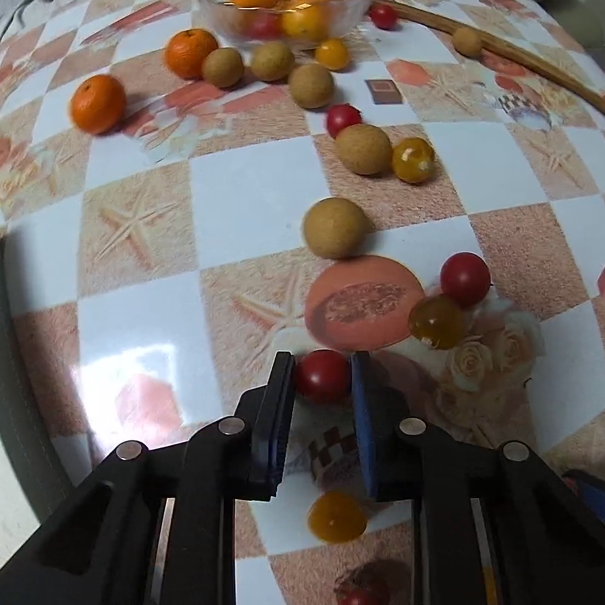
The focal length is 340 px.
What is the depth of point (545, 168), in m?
0.177
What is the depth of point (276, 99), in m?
0.177
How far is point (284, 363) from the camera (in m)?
0.111
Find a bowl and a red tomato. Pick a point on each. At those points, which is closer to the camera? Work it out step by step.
Bowl: at (352, 7), depth ≈ 16.0 cm
Red tomato: at (322, 375), depth ≈ 11.0 cm
Compare the depths: 11.0 < 16.0
Closer to the camera: red tomato
